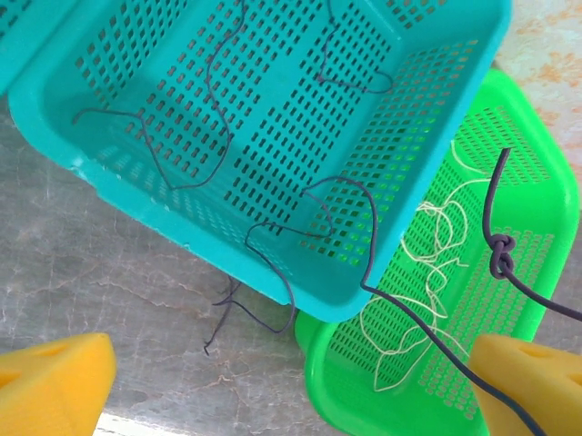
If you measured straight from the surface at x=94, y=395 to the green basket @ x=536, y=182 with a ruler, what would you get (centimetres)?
51.4 cm.
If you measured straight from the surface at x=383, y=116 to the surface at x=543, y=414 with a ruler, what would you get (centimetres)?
33.6 cm.
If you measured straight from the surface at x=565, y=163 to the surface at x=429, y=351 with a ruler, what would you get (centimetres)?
27.8 cm.
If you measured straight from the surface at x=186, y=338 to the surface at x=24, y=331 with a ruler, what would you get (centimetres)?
12.5 cm.
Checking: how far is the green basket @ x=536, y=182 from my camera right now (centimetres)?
44.3 cm.
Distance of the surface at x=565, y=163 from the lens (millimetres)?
414 mm.
